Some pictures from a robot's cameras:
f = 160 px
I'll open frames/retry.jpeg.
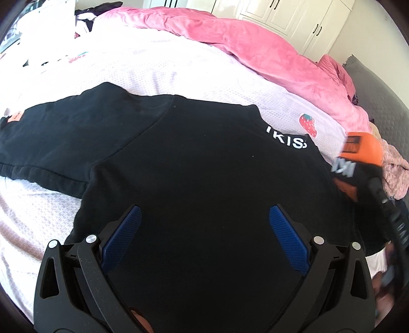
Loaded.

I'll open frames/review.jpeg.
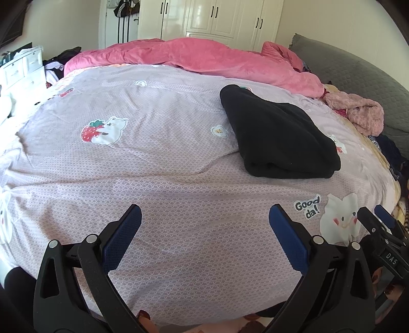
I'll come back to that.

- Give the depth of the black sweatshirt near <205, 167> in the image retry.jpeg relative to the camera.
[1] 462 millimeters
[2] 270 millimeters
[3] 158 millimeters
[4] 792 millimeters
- 3
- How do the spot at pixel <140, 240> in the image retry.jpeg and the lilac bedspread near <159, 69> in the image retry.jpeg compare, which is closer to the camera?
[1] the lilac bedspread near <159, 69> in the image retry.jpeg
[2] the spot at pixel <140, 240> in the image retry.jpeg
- 2
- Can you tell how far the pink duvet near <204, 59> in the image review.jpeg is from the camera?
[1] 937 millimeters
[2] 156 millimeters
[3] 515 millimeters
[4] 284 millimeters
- 3
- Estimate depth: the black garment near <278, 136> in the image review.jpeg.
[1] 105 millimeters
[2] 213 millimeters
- 2
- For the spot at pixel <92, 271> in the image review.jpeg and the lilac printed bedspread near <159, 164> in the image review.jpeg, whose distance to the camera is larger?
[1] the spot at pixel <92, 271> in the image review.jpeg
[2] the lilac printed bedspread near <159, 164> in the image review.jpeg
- 2
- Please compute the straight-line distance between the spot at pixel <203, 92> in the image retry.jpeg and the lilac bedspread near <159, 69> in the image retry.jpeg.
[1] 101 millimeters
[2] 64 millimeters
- 1
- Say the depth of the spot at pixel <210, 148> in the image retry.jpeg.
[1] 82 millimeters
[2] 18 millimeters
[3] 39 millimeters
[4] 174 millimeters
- 4
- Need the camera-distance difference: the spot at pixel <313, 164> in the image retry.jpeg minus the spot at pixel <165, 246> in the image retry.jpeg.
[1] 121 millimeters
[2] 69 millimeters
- 1
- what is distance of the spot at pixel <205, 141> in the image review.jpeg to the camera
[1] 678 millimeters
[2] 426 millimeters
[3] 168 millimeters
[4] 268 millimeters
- 4
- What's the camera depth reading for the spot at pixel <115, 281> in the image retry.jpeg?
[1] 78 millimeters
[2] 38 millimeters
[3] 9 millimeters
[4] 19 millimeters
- 1
